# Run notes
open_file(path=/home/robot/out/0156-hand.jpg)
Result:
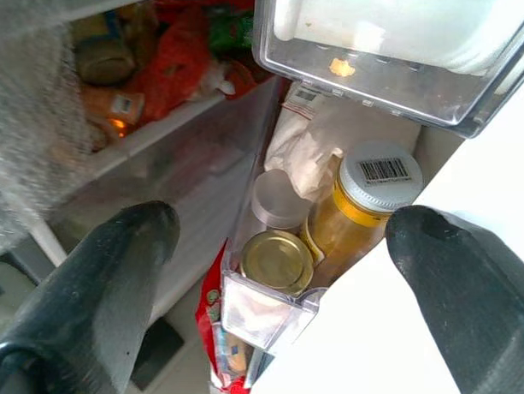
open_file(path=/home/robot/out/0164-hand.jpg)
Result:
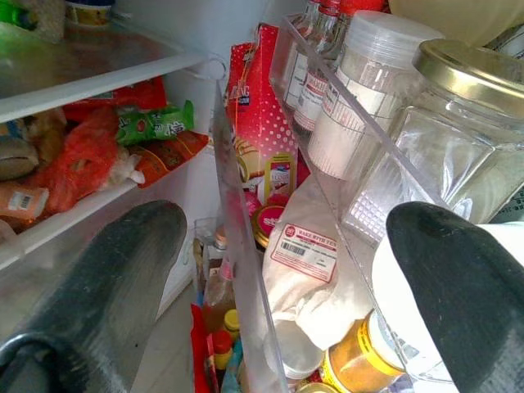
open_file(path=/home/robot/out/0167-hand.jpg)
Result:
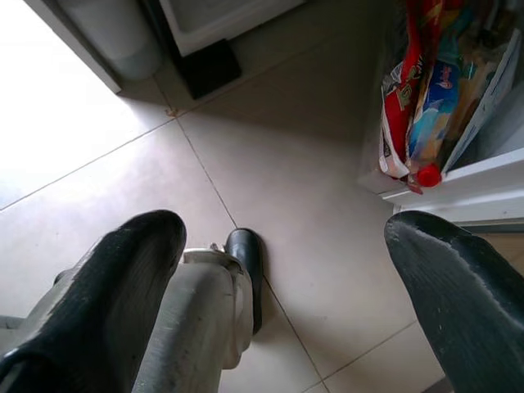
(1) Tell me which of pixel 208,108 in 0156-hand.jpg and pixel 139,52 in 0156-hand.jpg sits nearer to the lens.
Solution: Of pixel 208,108 in 0156-hand.jpg and pixel 139,52 in 0156-hand.jpg, the one in front from the camera's view is pixel 139,52 in 0156-hand.jpg.
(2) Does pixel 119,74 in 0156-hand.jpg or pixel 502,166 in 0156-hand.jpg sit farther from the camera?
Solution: Between pixel 119,74 in 0156-hand.jpg and pixel 502,166 in 0156-hand.jpg, the object deeper in the scene is pixel 119,74 in 0156-hand.jpg.
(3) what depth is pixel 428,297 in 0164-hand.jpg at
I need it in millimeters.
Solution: The distance from the camera to pixel 428,297 in 0164-hand.jpg comes out to 82 millimetres.
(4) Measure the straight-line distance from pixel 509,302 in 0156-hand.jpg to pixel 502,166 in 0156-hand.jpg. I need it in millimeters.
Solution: The actual distance between pixel 509,302 in 0156-hand.jpg and pixel 502,166 in 0156-hand.jpg is close to 51 millimetres.
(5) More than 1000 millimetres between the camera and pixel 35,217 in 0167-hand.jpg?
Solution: No.
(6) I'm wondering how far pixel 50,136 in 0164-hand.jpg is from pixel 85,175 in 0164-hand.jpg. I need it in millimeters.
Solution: Measured point to point, pixel 85,175 in 0164-hand.jpg and pixel 50,136 in 0164-hand.jpg are 79 millimetres apart.
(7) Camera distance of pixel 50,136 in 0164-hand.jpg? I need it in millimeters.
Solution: The camera sees pixel 50,136 in 0164-hand.jpg at a depth of 502 millimetres.
